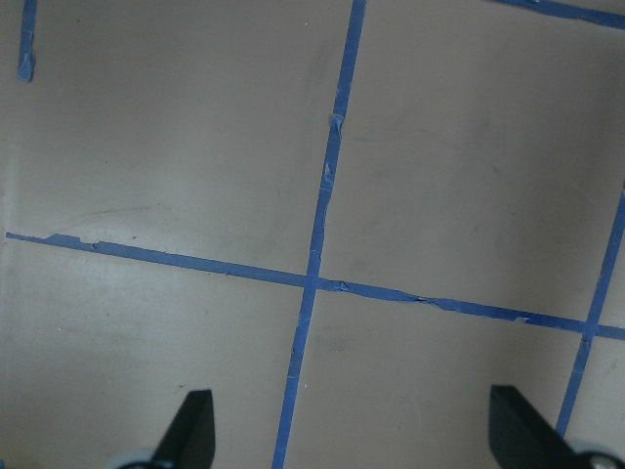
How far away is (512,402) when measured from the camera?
13.2cm

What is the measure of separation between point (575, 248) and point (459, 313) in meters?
0.107

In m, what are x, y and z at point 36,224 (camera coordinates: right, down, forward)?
(-0.227, -0.006, 0.363)

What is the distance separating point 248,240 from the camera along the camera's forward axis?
365 mm

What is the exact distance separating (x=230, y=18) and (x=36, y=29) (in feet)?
0.485

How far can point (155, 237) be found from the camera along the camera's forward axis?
0.365 m

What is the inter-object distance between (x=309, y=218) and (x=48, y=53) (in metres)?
0.235

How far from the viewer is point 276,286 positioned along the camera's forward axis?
14.63 inches

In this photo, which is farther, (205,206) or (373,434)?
(373,434)

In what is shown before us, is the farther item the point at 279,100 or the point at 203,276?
the point at 203,276

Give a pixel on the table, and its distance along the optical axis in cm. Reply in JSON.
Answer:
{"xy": [356, 439], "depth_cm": 39.4}

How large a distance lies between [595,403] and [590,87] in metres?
0.265

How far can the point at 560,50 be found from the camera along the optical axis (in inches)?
13.44

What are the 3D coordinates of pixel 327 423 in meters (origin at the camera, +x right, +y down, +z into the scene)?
(0.008, 0.167, 0.391)

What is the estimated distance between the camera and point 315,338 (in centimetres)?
37.9

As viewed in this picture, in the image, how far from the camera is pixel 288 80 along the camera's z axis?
0.345 m

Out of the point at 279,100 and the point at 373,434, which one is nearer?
the point at 279,100

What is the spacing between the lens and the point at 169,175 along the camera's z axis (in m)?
0.357
